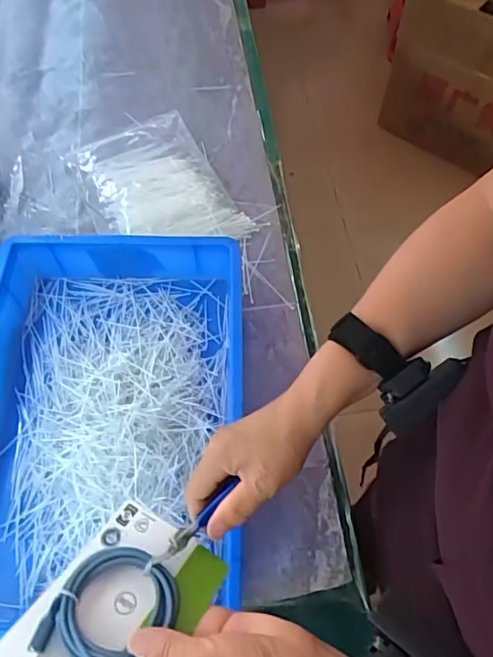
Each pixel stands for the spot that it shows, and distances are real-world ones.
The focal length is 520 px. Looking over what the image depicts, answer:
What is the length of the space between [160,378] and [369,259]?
1597 millimetres

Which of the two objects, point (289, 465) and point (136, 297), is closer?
point (289, 465)

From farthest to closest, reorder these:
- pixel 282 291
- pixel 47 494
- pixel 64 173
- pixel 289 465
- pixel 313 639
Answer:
pixel 64 173
pixel 282 291
pixel 47 494
pixel 289 465
pixel 313 639

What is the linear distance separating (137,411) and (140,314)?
0.142m

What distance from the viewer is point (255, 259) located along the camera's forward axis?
70.1 cm

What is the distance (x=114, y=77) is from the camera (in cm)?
86.7

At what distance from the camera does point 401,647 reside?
0.297 metres

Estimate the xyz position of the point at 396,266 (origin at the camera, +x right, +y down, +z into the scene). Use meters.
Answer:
(0.116, -0.048, 0.401)

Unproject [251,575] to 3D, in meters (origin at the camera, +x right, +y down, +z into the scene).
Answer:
(0.005, 0.253, 0.532)

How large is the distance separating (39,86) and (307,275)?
4.297 ft

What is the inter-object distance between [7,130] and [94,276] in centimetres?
20.8

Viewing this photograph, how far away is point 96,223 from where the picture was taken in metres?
0.718

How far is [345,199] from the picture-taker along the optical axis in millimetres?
1793

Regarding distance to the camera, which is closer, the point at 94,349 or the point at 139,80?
the point at 94,349

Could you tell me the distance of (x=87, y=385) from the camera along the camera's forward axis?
58.7 cm

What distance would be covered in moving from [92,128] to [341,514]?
66.9cm

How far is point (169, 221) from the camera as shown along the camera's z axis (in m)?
0.716

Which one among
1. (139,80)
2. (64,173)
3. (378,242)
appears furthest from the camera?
(378,242)

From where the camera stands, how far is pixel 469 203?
377 millimetres

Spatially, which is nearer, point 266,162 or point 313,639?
point 313,639

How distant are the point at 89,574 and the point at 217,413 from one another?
25.0cm

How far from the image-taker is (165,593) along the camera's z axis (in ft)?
1.192

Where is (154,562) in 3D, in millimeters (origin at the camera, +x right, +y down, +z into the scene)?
(-66, 168, 372)
